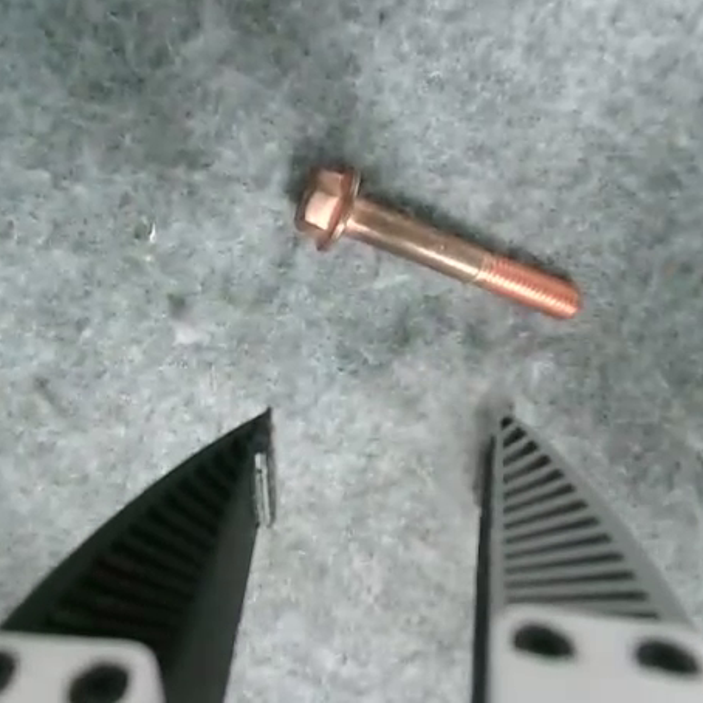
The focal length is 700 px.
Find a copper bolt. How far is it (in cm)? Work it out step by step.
Location: (435, 250)
Edges: (301, 199), (541, 268)
Span in the image = √((541 − 301)² + (268 − 199)²) = 250 px
Real span ≈ 6.2 cm
Depth = focal length × real span ÷ span in the image = 700 × 6.2 ÷ 250 = 17.4 cm
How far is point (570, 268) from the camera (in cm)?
17.1
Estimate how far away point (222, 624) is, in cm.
9.7
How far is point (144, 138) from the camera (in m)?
0.162
